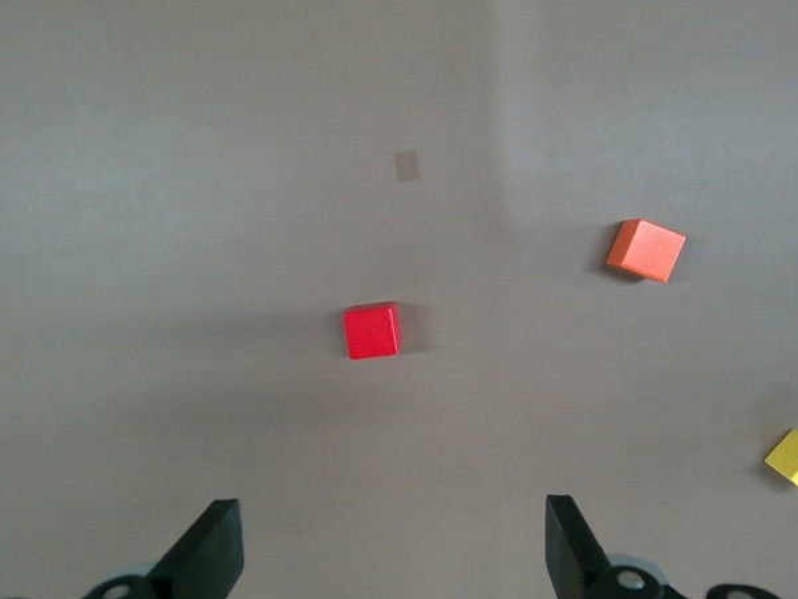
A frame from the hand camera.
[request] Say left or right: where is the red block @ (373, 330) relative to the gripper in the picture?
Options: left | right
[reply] left
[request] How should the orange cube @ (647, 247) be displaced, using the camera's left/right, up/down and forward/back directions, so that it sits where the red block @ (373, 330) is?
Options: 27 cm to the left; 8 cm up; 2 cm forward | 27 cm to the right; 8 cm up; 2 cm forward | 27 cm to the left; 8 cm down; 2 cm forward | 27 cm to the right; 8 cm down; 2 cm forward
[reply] 27 cm to the left; 8 cm down; 2 cm forward
